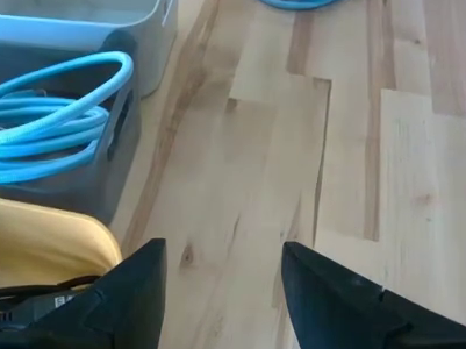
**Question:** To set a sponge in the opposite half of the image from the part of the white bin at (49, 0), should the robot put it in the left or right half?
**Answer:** right

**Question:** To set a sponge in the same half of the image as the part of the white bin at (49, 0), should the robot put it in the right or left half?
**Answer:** left

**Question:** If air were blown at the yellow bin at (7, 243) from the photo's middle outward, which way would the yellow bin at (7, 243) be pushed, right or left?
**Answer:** left

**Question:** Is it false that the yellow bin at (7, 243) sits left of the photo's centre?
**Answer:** no

